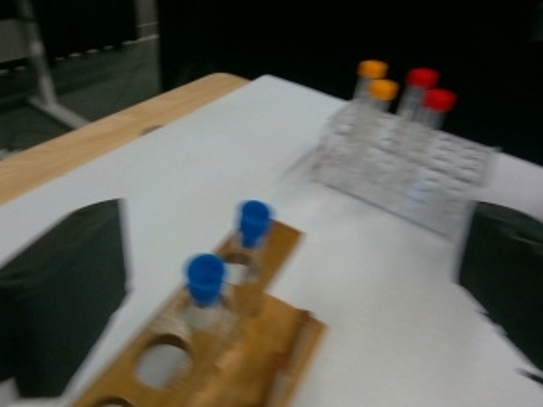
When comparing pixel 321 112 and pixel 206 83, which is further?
pixel 206 83

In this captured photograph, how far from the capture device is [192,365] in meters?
0.148

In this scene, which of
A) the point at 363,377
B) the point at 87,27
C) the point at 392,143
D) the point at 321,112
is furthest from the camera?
the point at 87,27

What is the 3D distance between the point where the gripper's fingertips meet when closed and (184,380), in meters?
0.079

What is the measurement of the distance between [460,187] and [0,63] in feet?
7.475

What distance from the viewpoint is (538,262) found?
6.8 centimetres

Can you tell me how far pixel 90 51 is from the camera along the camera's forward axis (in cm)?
220.6

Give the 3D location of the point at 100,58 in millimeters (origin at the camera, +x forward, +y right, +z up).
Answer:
(2217, -1048, 892)

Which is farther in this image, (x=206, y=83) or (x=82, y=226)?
(x=206, y=83)

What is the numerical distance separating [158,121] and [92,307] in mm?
474

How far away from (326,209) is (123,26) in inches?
96.83

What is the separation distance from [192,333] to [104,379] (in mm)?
38

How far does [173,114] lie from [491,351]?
46.3 cm

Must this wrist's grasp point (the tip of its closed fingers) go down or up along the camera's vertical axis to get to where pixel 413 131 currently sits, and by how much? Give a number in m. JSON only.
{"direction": "up", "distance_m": 0.074}

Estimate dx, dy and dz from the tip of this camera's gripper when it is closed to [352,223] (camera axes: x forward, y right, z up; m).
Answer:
(0.252, 0.074, -0.011)

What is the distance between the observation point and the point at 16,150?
1.396 metres

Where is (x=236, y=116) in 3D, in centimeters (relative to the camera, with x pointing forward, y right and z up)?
(51.1, -4.9, 12.2)

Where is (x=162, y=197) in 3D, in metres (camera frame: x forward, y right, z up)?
(0.356, -0.107, 0.006)

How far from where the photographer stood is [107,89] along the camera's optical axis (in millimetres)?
1911

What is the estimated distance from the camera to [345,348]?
10.16 inches

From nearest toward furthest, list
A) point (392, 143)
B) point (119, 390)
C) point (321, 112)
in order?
point (119, 390), point (392, 143), point (321, 112)

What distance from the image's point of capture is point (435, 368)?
0.256 m

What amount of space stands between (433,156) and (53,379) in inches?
13.87

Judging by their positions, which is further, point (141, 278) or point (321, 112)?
point (321, 112)

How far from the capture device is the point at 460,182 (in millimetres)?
331

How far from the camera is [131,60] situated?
7.434 feet

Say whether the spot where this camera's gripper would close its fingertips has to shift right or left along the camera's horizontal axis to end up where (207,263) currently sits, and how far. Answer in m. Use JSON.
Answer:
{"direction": "left", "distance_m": 0.030}
